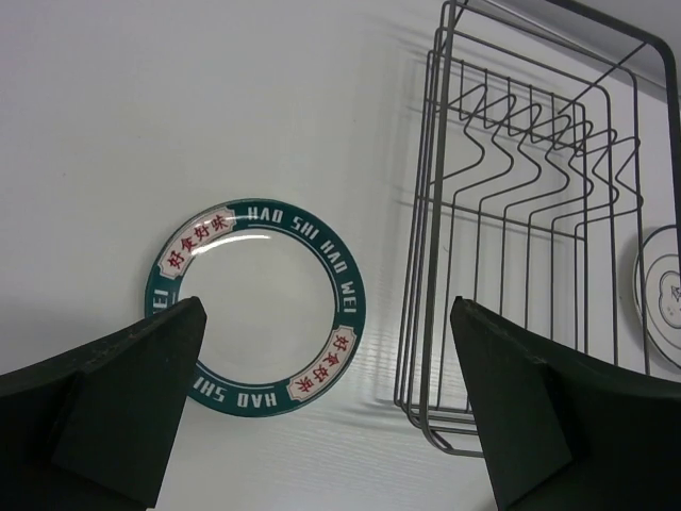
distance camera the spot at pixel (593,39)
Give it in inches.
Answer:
Roughly 22 in from the viewpoint.
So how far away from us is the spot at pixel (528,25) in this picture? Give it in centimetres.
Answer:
Roughly 52 cm from the viewpoint.
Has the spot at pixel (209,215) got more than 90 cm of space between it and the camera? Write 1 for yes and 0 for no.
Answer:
0
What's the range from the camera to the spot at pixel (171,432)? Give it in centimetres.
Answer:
Looks like 12 cm.
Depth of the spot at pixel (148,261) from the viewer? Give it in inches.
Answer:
It's roughly 13 in from the lens.
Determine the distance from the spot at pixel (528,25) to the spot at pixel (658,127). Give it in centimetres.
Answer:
They're about 23 cm apart.
